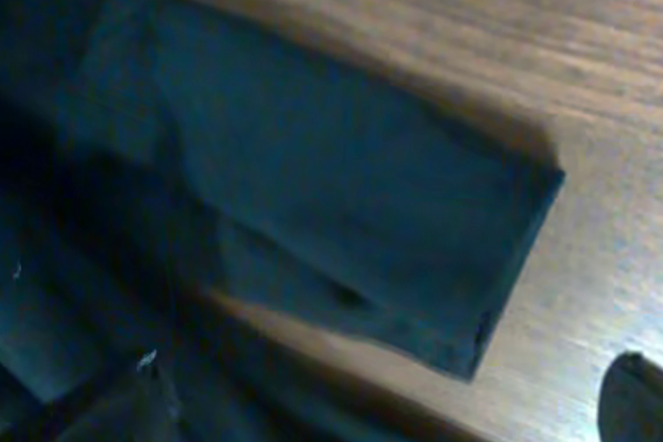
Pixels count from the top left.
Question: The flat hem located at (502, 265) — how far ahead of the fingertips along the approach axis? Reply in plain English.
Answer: In the gripper's forward direction, the gap from the tips to the flat hem located at (502, 265) measures 6.3 centimeters.

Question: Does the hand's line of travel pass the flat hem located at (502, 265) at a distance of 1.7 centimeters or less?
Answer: No.

